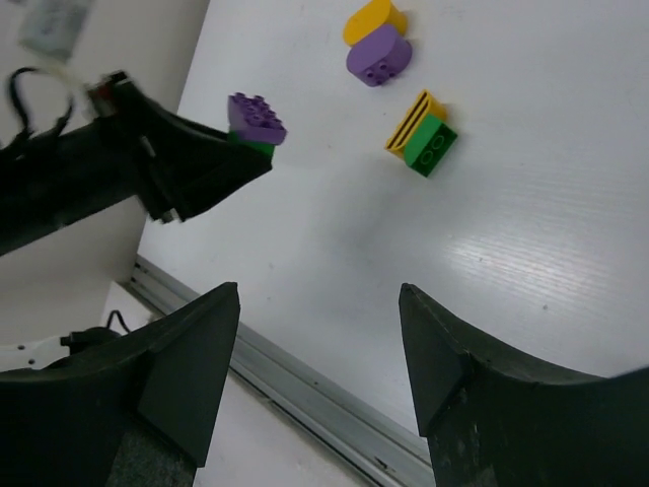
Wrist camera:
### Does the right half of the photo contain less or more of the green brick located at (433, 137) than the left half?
more

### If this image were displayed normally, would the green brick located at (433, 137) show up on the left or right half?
right

